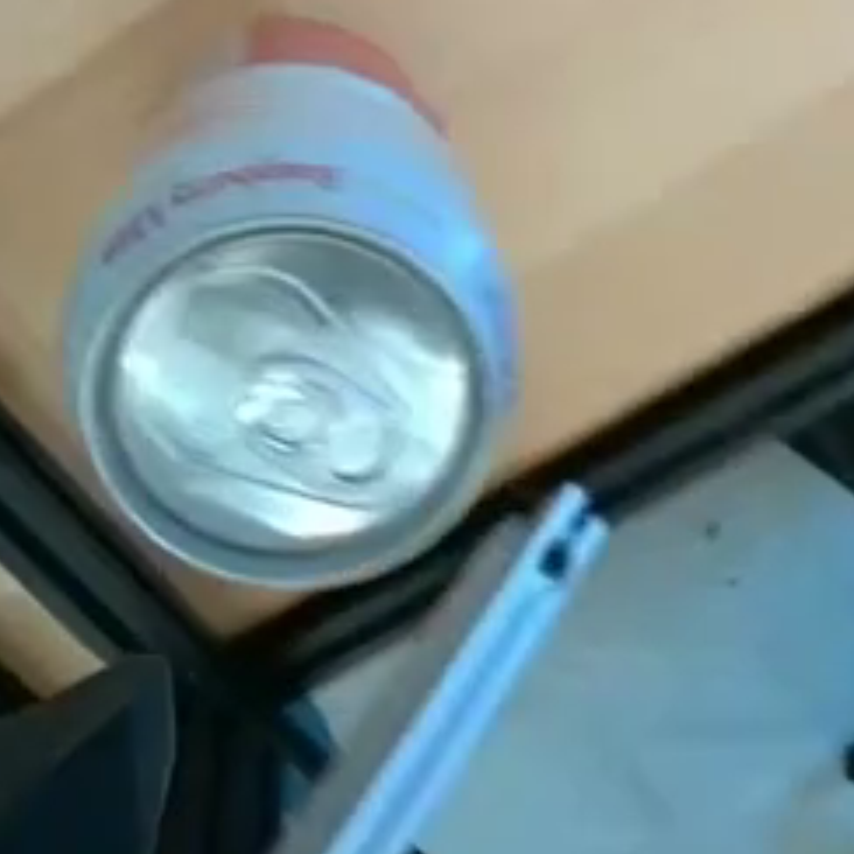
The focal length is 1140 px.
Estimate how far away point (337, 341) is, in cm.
15.5
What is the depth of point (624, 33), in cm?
25.2
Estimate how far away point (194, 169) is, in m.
0.16
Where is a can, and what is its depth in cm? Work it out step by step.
Position in the image: (292, 302)
Edges: (120, 199), (491, 443)
Size in the image = √((491 - 120)² + (443 - 199)²) = 444 px
True size ≈ 6.3 cm
Depth = focal length · true size / size in the image = 1140 · 6.3 / 444 = 16.2 cm
